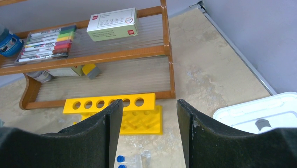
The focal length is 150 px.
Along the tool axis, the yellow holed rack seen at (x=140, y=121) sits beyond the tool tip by 95 mm.
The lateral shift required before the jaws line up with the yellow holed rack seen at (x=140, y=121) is 27 mm to the left.
